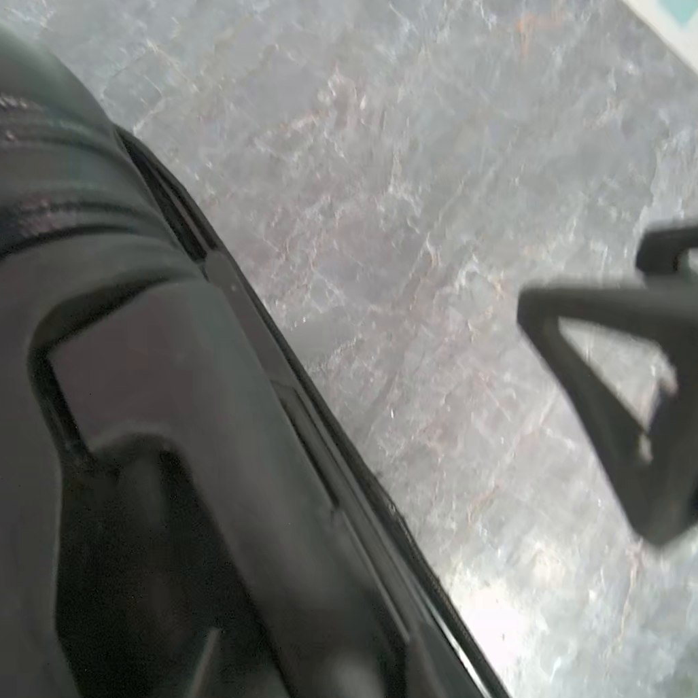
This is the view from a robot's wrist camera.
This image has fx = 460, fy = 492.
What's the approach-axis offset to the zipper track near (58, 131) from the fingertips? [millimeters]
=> 62 mm.
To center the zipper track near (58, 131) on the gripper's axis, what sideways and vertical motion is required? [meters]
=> Left by 0.059 m, up by 0.092 m.
